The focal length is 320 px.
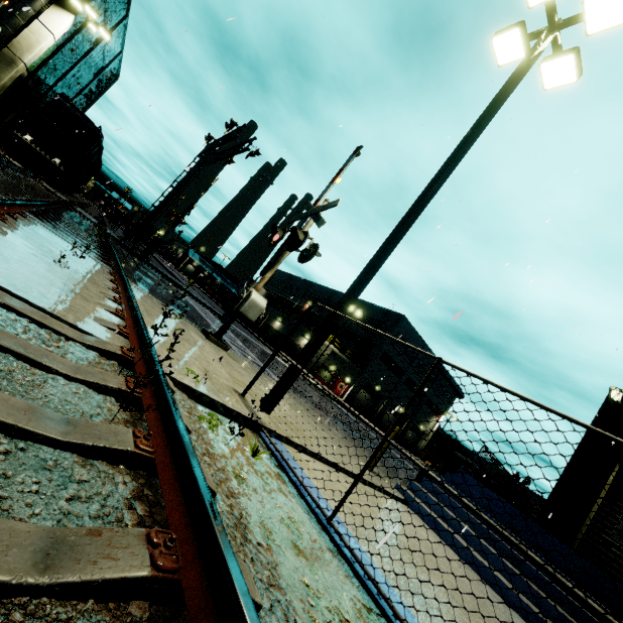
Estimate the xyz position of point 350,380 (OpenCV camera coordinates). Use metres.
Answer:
(5.20, 9.29, 43.63)

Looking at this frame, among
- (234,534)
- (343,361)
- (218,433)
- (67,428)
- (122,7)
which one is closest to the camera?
(67,428)

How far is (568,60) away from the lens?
703 cm

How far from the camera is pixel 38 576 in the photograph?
1.03 meters

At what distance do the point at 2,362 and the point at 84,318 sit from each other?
5.27 ft

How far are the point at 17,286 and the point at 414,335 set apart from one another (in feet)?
161

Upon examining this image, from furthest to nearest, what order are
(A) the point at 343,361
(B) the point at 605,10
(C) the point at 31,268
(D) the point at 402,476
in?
1. (A) the point at 343,361
2. (D) the point at 402,476
3. (B) the point at 605,10
4. (C) the point at 31,268

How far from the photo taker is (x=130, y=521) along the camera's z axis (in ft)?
4.98

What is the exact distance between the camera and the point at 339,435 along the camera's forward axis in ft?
30.9

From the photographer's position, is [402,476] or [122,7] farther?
[122,7]

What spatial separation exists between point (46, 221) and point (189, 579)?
956 cm

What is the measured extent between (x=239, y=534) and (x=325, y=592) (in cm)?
80

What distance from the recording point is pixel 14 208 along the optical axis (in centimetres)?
576

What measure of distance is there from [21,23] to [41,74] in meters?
5.55

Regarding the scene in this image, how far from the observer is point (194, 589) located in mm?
1267

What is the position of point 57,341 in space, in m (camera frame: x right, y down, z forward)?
(-2.11, 0.24, 2.66)

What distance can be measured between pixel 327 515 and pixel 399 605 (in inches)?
35.8

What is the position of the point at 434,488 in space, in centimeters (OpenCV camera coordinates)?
(314, 450, 826)

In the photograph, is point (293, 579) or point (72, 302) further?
point (72, 302)

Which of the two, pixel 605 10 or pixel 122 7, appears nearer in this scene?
pixel 605 10

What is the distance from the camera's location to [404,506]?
7233 mm

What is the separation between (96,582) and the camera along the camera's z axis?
111 cm

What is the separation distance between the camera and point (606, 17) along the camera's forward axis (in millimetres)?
6146
